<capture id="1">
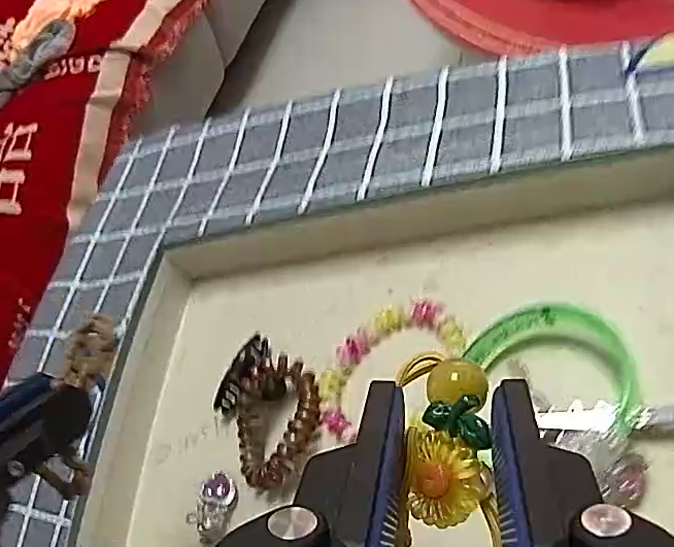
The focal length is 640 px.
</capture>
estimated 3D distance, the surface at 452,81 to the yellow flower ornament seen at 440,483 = 325 millimetres
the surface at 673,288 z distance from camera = 238 millimetres
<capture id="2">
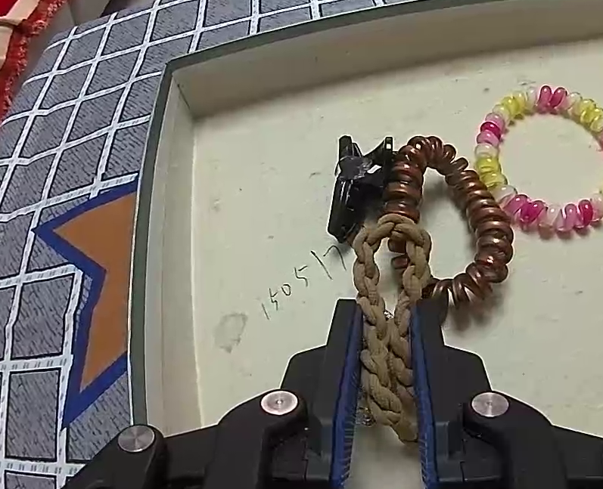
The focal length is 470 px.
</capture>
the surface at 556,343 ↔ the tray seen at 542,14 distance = 161 millimetres
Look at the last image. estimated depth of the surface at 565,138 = 163 millimetres
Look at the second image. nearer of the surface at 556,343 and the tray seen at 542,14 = The surface at 556,343
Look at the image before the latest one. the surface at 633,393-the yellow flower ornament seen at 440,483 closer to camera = The yellow flower ornament seen at 440,483
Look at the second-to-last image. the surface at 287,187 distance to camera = 401 millimetres
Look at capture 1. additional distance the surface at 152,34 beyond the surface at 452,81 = 795 millimetres
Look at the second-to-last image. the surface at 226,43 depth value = 1487 millimetres
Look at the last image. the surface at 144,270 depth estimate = 141 millimetres
